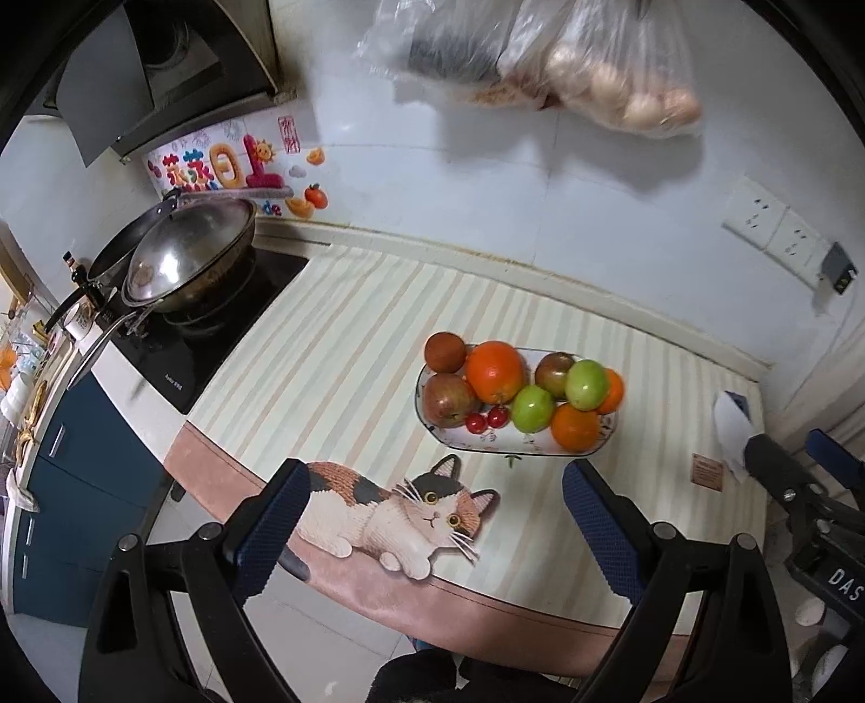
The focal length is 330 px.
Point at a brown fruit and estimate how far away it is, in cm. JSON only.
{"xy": [446, 350], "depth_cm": 40.8}
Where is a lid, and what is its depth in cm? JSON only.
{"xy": [187, 240], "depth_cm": 42.3}
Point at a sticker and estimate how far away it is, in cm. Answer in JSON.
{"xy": [707, 472], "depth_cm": 36.1}
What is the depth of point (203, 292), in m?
0.457
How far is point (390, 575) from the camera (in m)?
0.325
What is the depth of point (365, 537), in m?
0.351
